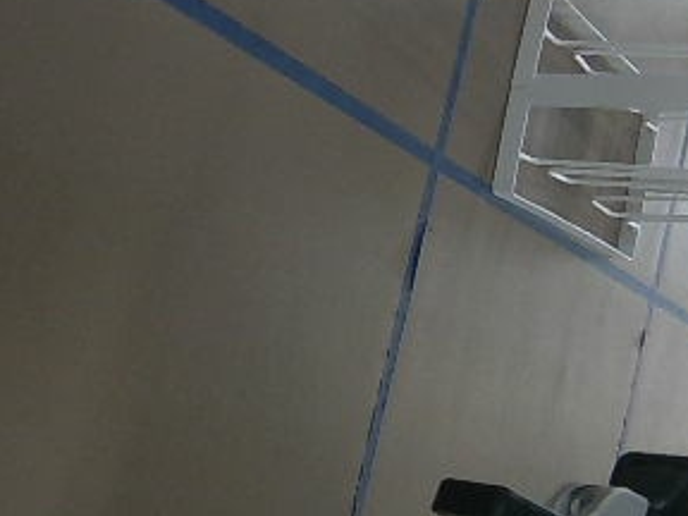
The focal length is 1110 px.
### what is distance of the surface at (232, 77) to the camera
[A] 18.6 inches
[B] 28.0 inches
A

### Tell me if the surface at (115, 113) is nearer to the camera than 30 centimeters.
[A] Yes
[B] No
B

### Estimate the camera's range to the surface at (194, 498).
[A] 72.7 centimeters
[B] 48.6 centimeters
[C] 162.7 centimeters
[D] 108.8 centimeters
B

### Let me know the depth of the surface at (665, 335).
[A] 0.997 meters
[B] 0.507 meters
A

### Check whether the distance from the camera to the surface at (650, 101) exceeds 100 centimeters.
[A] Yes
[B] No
B

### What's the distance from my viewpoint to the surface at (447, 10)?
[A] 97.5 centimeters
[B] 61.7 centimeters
B

